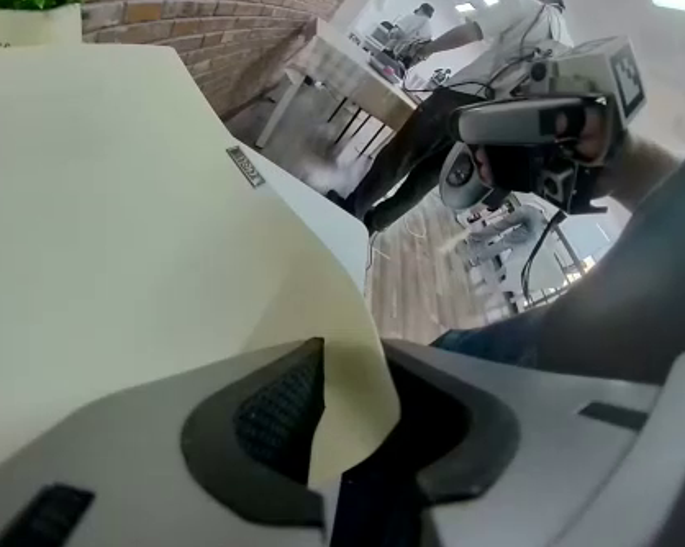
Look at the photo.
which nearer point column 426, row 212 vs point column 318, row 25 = Point column 318, row 25.
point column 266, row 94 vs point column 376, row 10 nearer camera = Point column 266, row 94.
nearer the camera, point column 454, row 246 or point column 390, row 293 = Point column 390, row 293.
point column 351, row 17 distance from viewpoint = 1.6 m.
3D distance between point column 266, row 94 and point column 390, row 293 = 1.8 m.
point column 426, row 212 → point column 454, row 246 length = 0.5 m.
